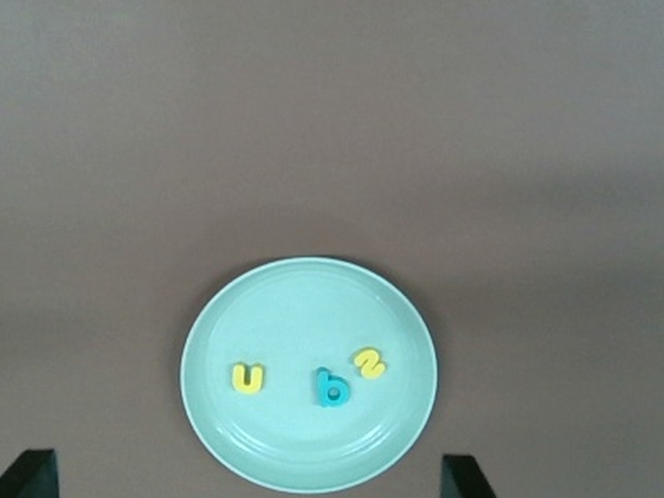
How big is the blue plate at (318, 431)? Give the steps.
True size ≈ 19.6 cm
Edges: (182, 375), (436, 375)
Apparent size = 436 - 182 = 254 px
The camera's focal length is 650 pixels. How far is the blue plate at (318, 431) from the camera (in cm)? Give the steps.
Distance = focal length * true size / apparent size = 650 * 19.6 / 254 = 50.2 cm
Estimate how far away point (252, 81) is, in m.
0.473
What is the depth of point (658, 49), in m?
0.468
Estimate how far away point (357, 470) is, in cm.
52.6
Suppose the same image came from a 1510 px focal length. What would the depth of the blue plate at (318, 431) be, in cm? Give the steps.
Distance = focal length * true size / apparent size = 1510 * 19.6 / 254 = 116.5 cm
